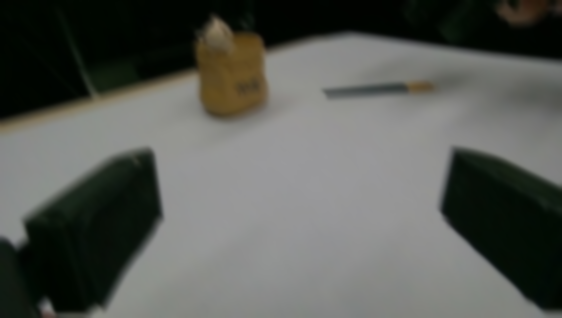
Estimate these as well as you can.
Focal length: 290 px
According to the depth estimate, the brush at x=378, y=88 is 0.385 m from the camera.
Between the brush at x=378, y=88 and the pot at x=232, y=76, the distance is 0.197 m.
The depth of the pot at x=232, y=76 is 0.313 m.
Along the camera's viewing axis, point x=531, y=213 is 0.065 m out.
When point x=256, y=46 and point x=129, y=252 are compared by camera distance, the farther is point x=256, y=46.
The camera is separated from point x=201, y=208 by 0.214 m.
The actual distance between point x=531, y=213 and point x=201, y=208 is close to 0.191 m.
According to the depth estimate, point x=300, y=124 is 0.319 m from the camera.
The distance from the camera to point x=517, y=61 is 0.470 m.
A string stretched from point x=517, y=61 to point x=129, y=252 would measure 0.612 m.
